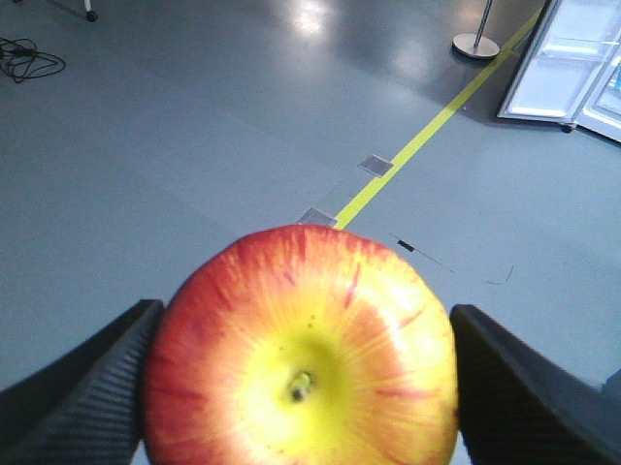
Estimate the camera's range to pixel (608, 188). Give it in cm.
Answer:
206.8 centimeters
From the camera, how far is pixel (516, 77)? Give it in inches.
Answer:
84.1 inches
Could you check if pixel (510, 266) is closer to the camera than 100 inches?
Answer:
yep
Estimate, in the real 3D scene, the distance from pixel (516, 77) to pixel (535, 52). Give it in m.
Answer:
0.132 meters
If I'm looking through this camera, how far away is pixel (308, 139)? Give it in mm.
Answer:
2109 millimeters
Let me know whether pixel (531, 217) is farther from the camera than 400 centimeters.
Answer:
nope
